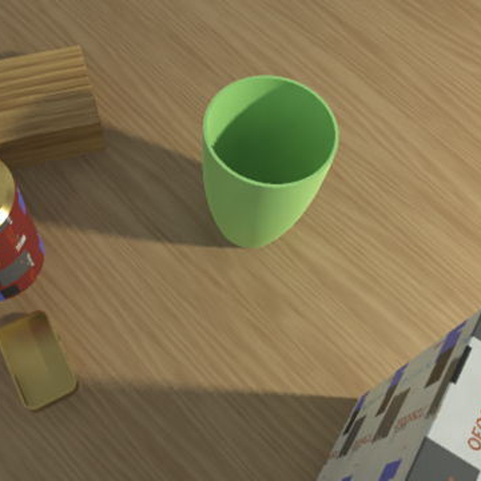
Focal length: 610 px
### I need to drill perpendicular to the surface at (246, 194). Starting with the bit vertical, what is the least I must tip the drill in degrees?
89 degrees

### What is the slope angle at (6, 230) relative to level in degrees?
90 degrees

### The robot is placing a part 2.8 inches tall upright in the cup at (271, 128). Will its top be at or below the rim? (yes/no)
Yes

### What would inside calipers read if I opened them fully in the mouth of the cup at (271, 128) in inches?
3.4 inches

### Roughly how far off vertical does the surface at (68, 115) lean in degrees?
90 degrees

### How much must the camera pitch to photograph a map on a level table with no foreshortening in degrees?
26 degrees

